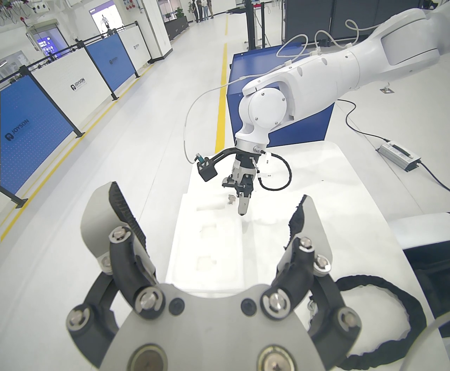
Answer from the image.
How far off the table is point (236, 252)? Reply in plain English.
Relative to the table, the height of point (236, 252) is 3.6 centimetres.

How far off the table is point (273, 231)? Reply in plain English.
Point (273, 231) is 0.0 centimetres above the table.

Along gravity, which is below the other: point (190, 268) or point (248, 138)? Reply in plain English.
The one that's lower is point (190, 268).

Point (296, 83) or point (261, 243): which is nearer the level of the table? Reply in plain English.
The one that's lower is point (261, 243).

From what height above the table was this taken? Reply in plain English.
The camera is 47.2 centimetres above the table.

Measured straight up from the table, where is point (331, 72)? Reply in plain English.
Point (331, 72) is 34.4 centimetres above the table.

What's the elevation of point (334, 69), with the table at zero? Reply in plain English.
Measured up from the table, point (334, 69) is at 34.8 centimetres.

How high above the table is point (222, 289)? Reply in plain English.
Relative to the table, the height of point (222, 289) is 3.8 centimetres.

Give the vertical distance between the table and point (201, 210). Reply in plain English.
Point (201, 210) is 2.7 centimetres above the table.

